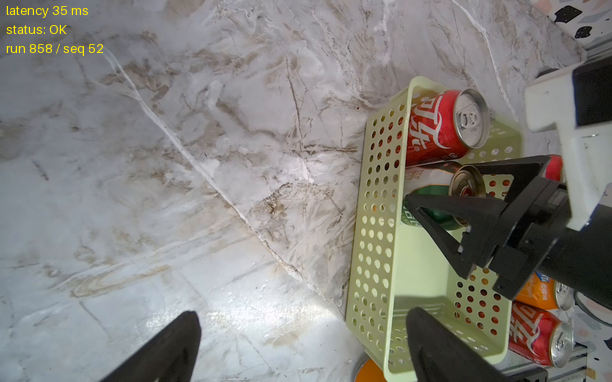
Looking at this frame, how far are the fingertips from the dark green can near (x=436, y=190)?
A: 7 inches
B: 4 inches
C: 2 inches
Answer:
A
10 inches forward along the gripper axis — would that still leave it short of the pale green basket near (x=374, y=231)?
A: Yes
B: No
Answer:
B
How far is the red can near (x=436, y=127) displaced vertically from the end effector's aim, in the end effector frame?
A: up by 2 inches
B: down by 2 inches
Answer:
A
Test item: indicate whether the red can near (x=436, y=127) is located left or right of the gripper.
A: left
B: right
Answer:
B
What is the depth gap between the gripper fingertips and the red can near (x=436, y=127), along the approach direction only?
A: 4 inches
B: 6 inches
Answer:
B
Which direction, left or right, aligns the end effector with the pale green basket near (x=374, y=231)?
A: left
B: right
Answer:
B
